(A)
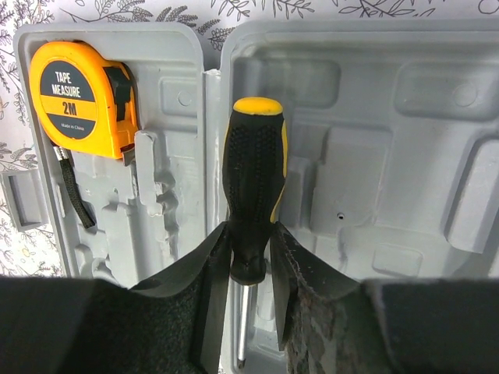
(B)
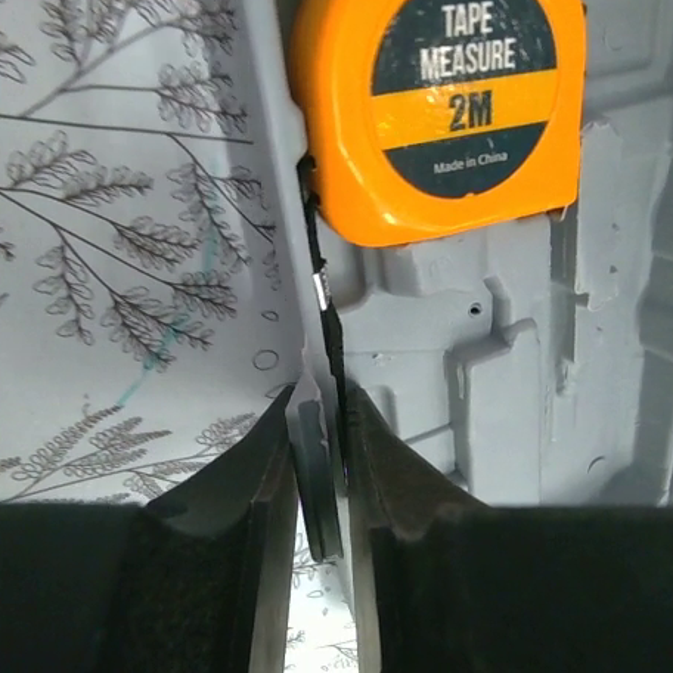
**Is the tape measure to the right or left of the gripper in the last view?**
Right.

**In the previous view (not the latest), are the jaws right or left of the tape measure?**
Right.

